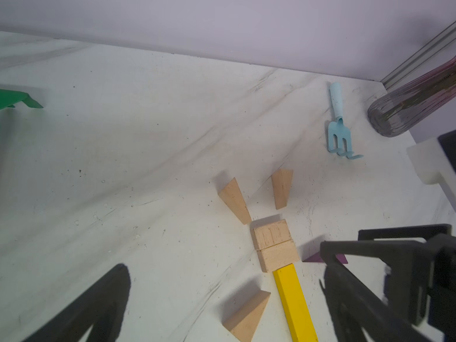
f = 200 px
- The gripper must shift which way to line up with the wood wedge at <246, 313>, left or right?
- right
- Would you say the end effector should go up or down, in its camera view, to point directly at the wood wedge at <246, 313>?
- down
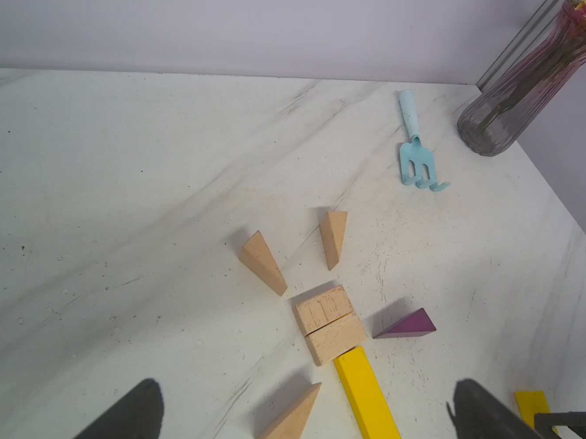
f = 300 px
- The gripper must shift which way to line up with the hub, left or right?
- right
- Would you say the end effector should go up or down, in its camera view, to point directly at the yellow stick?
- down
